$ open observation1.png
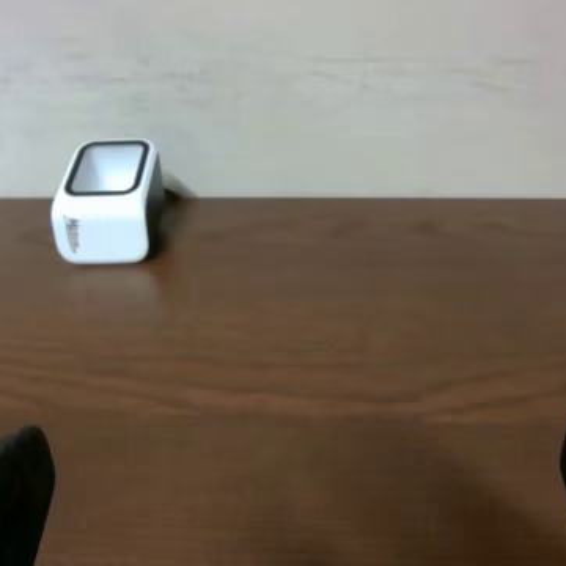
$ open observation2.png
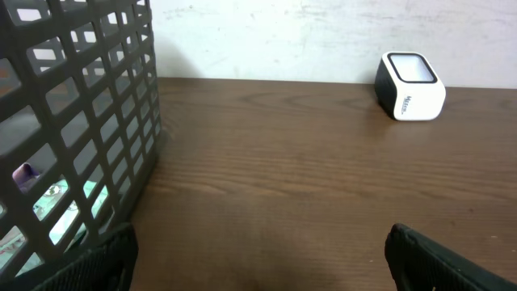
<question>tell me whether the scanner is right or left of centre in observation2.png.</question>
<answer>right</answer>
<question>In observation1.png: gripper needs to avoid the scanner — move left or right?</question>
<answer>right</answer>
